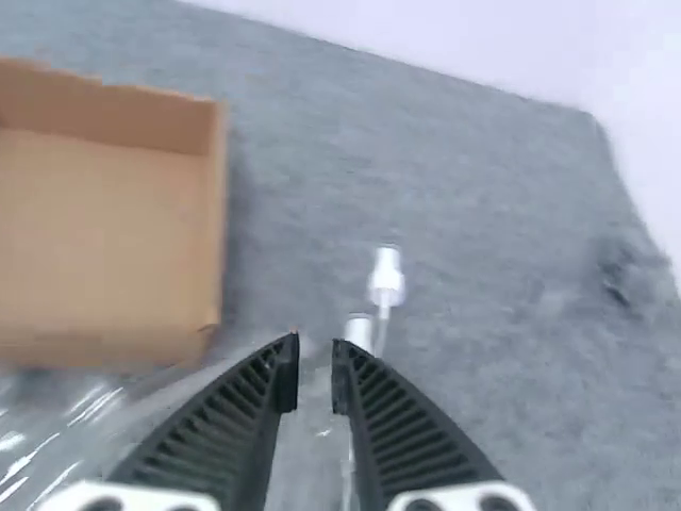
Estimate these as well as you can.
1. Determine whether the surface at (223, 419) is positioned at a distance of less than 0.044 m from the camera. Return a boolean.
false
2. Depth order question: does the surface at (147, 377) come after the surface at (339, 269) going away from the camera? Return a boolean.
false
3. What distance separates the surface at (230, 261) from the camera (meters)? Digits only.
0.332
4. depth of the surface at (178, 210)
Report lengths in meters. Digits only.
0.340
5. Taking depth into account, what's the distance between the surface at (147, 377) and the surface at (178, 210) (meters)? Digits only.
0.122
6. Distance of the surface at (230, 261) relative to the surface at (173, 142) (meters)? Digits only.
0.103
